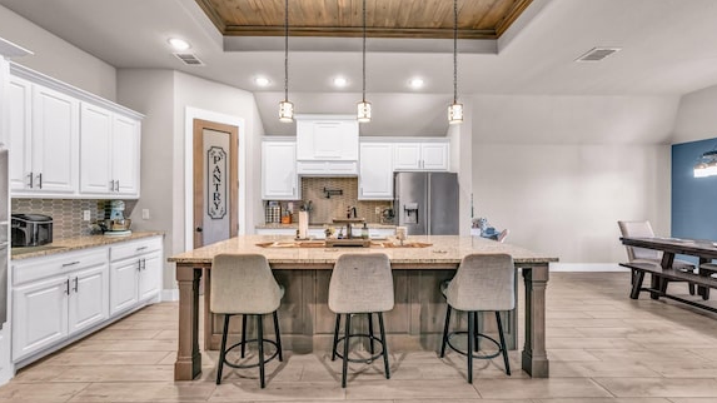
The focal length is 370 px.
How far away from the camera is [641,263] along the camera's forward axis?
482cm

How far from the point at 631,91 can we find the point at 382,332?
5466 millimetres

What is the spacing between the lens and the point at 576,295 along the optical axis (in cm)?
488

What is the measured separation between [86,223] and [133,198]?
530 mm

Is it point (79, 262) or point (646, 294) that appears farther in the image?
point (646, 294)

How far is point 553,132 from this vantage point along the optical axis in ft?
20.9

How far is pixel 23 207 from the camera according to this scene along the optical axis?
10.6 feet

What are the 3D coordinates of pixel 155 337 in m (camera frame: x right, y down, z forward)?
(-1.85, 1.24, 3.32)

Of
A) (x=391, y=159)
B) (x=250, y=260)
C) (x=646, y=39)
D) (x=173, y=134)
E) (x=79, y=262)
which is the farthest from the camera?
(x=391, y=159)

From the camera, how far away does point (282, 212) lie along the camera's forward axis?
19.7 ft

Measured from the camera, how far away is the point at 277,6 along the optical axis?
3466 millimetres

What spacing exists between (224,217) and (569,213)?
5.92 metres

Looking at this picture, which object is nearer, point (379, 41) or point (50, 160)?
point (50, 160)

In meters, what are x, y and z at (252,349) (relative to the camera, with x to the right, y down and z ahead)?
(-0.87, 1.21, 2.97)

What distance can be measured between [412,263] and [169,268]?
3.34 m

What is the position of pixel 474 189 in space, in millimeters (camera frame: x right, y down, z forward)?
(2110, -214, 6720)

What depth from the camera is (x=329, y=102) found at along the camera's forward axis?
18.1ft

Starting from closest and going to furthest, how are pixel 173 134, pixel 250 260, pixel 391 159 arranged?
pixel 250 260
pixel 173 134
pixel 391 159

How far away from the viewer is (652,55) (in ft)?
13.2

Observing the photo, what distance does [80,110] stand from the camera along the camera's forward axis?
3.45 meters

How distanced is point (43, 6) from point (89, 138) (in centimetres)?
114

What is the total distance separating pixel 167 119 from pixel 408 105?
334 cm
